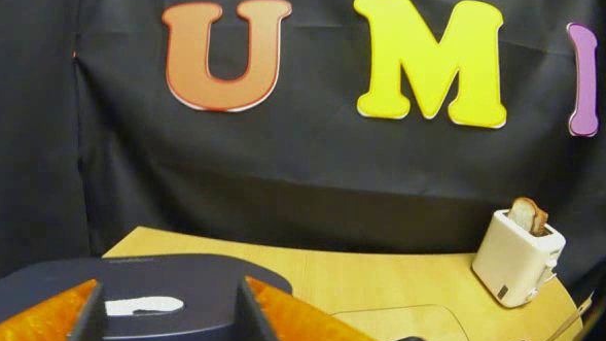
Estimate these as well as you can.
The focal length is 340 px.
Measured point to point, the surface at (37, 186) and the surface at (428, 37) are 1.031 m apart.
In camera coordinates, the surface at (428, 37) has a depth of 0.582 m.
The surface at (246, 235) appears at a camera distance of 0.767 m.
